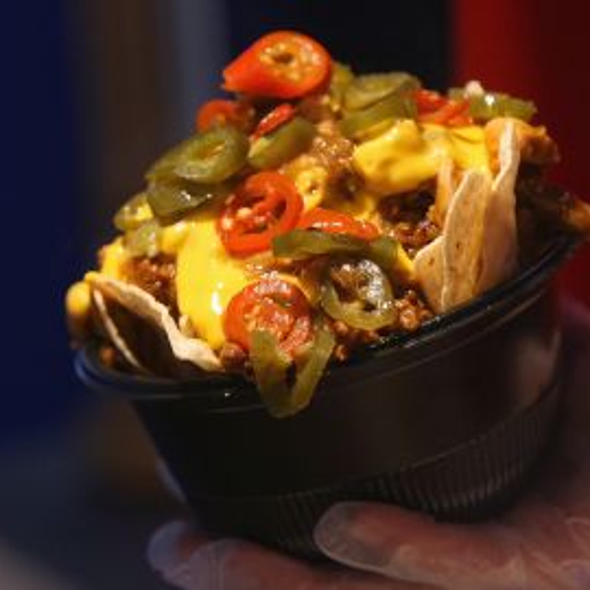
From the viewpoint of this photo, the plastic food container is 53.4 cm away.
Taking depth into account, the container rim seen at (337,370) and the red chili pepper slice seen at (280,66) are 11.3 cm apart.
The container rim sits 51.6 cm from the camera.
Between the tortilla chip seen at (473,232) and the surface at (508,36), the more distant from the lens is the surface at (508,36).
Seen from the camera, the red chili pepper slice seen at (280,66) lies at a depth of 57.8 cm.
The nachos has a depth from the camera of 53.5 cm.
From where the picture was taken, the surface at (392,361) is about 52.1 cm away.
